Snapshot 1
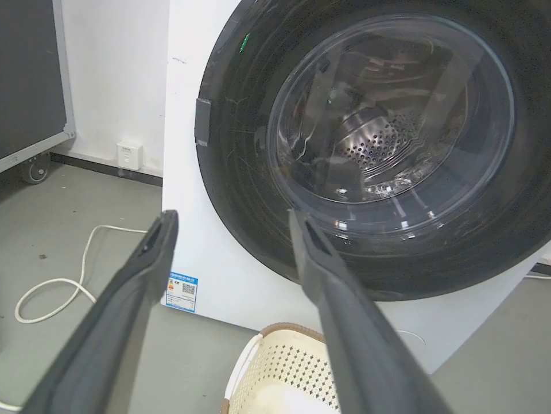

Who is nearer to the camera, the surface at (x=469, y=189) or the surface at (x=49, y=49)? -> the surface at (x=469, y=189)
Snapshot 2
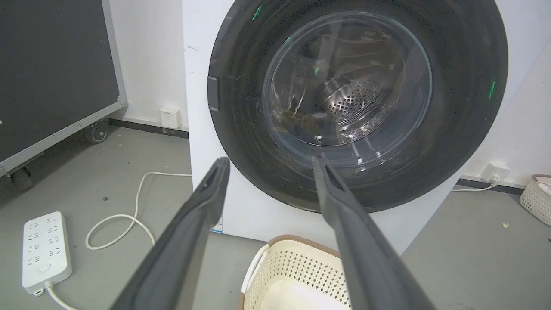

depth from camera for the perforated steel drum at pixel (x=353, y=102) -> 43.1 cm
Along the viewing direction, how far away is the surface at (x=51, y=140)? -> 72.6 cm
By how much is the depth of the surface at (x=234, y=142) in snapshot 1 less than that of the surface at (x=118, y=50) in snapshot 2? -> 56.9 cm
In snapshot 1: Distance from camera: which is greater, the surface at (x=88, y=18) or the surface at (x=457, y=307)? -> the surface at (x=88, y=18)
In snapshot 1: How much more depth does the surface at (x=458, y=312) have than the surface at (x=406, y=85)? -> 15.2 cm
